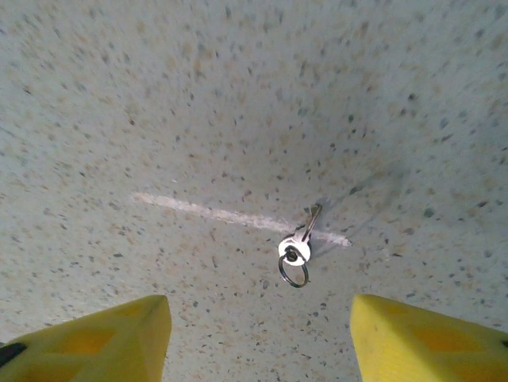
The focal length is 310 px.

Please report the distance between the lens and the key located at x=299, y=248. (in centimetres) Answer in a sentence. The key located at x=299, y=248 sits 13.5 centimetres from the camera.
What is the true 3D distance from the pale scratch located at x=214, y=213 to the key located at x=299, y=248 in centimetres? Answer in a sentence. The distance of the pale scratch located at x=214, y=213 from the key located at x=299, y=248 is about 4.1 centimetres.
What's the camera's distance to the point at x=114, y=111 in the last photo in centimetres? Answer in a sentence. The camera is separated from the point at x=114, y=111 in the last photo by 13.5 centimetres.
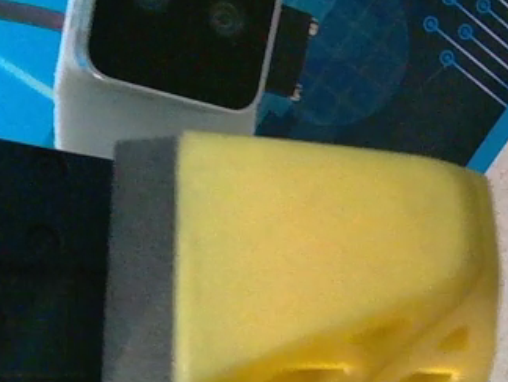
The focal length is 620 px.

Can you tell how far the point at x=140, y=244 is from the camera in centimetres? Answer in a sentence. The distance from the camera to the point at x=140, y=244 is 8.6 centimetres.
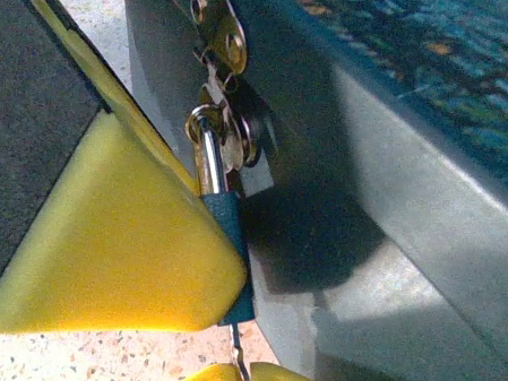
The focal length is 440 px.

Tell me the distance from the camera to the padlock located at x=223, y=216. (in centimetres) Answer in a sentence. Along the camera's viewing axis, the padlock located at x=223, y=216 is 8.3 centimetres out.
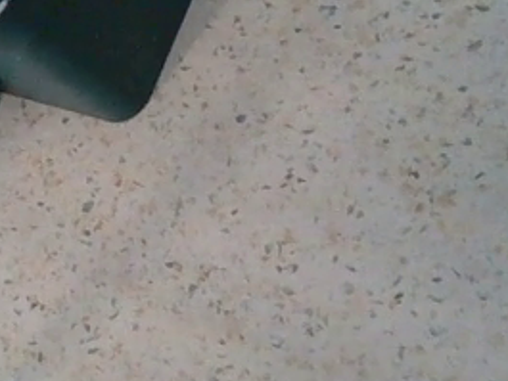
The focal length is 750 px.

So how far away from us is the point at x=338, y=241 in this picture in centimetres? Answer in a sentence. In this image, the depth of the point at x=338, y=241 is roughly 21.7 centimetres.
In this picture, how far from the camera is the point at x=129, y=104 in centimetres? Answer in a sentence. The camera sees the point at x=129, y=104 at a depth of 25.7 centimetres.
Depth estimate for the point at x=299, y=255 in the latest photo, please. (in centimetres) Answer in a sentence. The camera sees the point at x=299, y=255 in the latest photo at a depth of 22.0 centimetres.
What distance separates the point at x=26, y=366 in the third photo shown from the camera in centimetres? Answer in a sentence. The depth of the point at x=26, y=366 in the third photo shown is 17.9 centimetres.
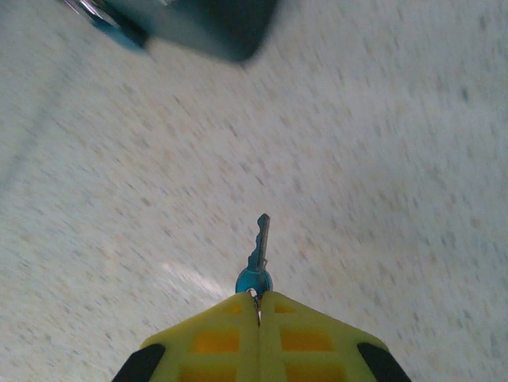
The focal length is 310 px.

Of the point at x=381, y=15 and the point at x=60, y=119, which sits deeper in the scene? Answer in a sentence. Of the two, the point at x=381, y=15 and the point at x=60, y=119, the farther is the point at x=60, y=119.
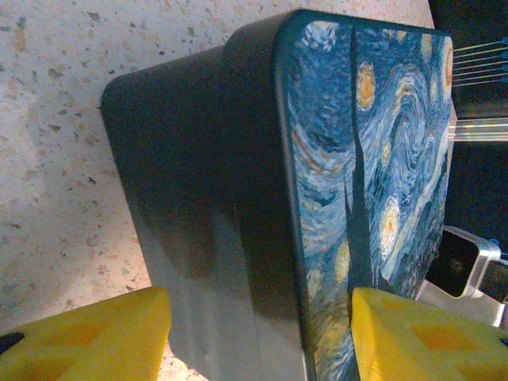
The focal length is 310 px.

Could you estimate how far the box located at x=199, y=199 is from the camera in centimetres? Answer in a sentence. The depth of the box located at x=199, y=199 is 8.1 centimetres.
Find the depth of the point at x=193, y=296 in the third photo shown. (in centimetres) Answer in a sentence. Looking through the camera, the point at x=193, y=296 in the third photo shown is about 7.4 centimetres away.
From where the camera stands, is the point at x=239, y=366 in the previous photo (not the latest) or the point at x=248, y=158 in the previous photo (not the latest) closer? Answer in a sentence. Of the two, the point at x=239, y=366 in the previous photo (not the latest) and the point at x=248, y=158 in the previous photo (not the latest), the one nearest the camera is the point at x=239, y=366 in the previous photo (not the latest).
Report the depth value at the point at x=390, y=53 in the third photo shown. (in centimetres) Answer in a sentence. The point at x=390, y=53 in the third photo shown lies at roughly 5.3 centimetres from the camera.
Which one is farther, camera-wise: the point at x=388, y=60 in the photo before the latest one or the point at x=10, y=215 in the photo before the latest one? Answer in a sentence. Depth comparison of the point at x=388, y=60 in the photo before the latest one and the point at x=10, y=215 in the photo before the latest one: the farther is the point at x=10, y=215 in the photo before the latest one.
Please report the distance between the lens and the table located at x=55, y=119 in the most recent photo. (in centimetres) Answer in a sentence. The camera depth at the table located at x=55, y=119 in the most recent photo is 9.3 centimetres.
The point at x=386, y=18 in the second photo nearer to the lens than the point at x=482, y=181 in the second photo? no
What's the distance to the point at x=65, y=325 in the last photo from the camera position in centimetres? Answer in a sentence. The picture puts the point at x=65, y=325 in the last photo at a depth of 6.9 centimetres.
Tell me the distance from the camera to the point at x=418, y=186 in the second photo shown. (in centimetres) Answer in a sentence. The point at x=418, y=186 in the second photo shown has a depth from the camera of 6.8 centimetres.
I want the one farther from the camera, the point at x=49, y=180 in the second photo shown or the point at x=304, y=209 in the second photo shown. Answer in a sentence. Comparing the point at x=304, y=209 in the second photo shown and the point at x=49, y=180 in the second photo shown, the more distant object is the point at x=49, y=180 in the second photo shown.
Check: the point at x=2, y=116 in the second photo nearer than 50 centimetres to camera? no
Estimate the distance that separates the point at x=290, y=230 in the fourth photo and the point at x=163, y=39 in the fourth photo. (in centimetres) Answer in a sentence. A straight line from the point at x=290, y=230 in the fourth photo to the point at x=163, y=39 in the fourth photo would be 8.5 centimetres long.
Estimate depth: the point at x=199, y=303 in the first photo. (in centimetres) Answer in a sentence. Relative to the camera, the point at x=199, y=303 in the first photo sits at a depth of 16.1 centimetres.
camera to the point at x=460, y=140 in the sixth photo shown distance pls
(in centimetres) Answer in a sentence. The depth of the point at x=460, y=140 in the sixth photo shown is 72.8 centimetres.
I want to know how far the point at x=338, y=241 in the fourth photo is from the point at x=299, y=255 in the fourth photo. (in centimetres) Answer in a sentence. The direct distance between the point at x=338, y=241 in the fourth photo and the point at x=299, y=255 in the fourth photo works out to 1.2 centimetres.
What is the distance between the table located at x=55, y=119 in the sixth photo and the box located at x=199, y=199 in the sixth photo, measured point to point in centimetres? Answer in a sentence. The estimated distance from the box located at x=199, y=199 in the sixth photo to the table located at x=55, y=119 in the sixth photo is 5.3 centimetres.
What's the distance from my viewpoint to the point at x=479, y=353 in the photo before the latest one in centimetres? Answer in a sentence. The camera sees the point at x=479, y=353 in the photo before the latest one at a depth of 13.9 centimetres.
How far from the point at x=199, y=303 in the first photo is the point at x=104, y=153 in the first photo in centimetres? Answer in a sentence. The 3D distance between the point at x=104, y=153 in the first photo and the point at x=199, y=303 in the first photo comes to 8.7 centimetres.
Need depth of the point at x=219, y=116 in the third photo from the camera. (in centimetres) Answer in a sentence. The z-distance from the camera to the point at x=219, y=116 in the third photo is 8.8 centimetres.
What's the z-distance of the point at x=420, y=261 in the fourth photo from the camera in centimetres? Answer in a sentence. The point at x=420, y=261 in the fourth photo sits 20.5 centimetres from the camera.
